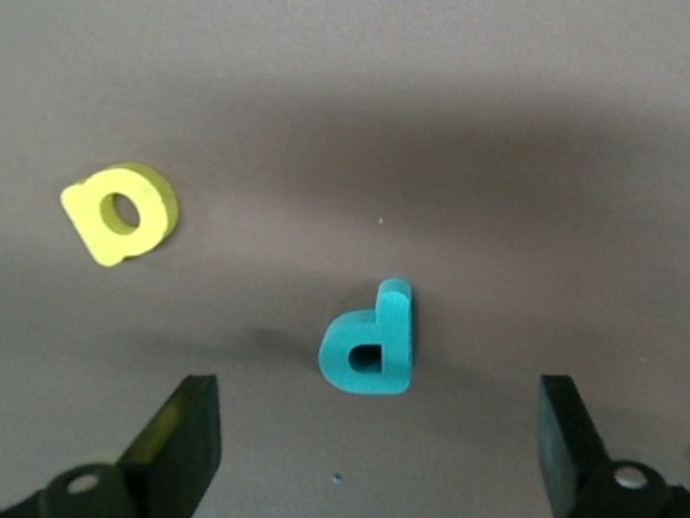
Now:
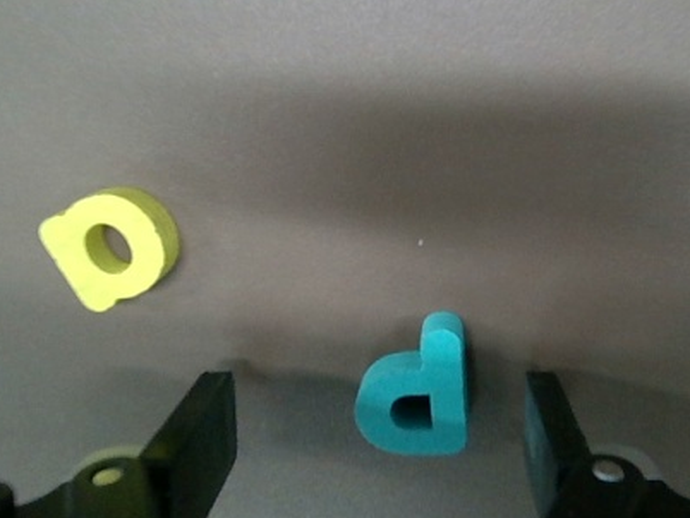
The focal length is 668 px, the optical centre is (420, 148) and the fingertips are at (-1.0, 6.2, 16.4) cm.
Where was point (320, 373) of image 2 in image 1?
[290, 322]
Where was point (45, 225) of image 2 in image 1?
[66, 192]
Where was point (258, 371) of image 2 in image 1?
[238, 320]
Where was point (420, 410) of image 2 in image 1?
[373, 357]
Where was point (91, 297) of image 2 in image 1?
[102, 254]
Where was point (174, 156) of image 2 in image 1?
[179, 140]
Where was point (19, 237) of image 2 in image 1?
[41, 201]
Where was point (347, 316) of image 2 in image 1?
[316, 278]
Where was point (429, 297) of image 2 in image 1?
[385, 265]
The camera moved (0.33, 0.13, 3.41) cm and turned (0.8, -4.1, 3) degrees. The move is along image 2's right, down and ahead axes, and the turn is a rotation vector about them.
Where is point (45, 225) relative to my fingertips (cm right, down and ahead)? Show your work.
Same point in image 1: (66, 192)
Lens distortion: small
Corrected for the turn = (66, 192) rotated by (-0.8, 4.1, -3) degrees = (128, 216)
Parallax in x = 128 - 45 = 83 px
Pixels from centre = 128 - 420 = -292 px
Depth = (focal length · move right - pixels from centre · move ahead) / parallax = (668 · 0.33 - (-292) · 3.41) / 83 = (220.44 - (-995.72)) / 83 = 1216.16 / 83 = 14.7 cm
Right of the camera = (x - centre x) · depth / focal length = (45 - 420) · 14.7 / 668 = -8.3 cm
Down from the camera = (y - centre y) · depth / focal length = (225 - 148) · 14.7 / 668 = 1.7 cm
From the fingertips = (right, down, depth) - fingertips = (-8.3, 1.7, 14.7) - (-1.0, 6.2, 16.4) = (-7.3, -4.5, -1.7) cm
Between the fingers? no
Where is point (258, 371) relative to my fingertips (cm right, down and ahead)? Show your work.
Same point in image 1: (238, 320)
Lens distortion: small
Corrected for the turn = (238, 320) rotated by (-0.8, 4.1, -3) degrees = (297, 335)
Parallax in x = 297 - 258 = 39 px
Pixels from centre = 297 - 420 = -123 px
Depth = (focal length · move right - pixels from centre · move ahead) / parallax = (668 · 0.33 - (-123) · 3.41) / 39 = (220.44 - (-419.43)) / 39 = 639.87 / 39 = 16.4 cm
Right of the camera = (x - centre x) · depth / focal length = (258 - 420) · 16.4 / 668 = -4.0 cm
Down from the camera = (y - centre y) · depth / focal length = (371 - 148) · 16.4 / 668 = 5.5 cm
From the fingertips = (right, down, depth) - fingertips = (-4.0, 5.5, 16.4) - (-1.0, 6.2, 16.4) = (-3.0, -0.7, 0.0) cm
Between the fingers? maybe
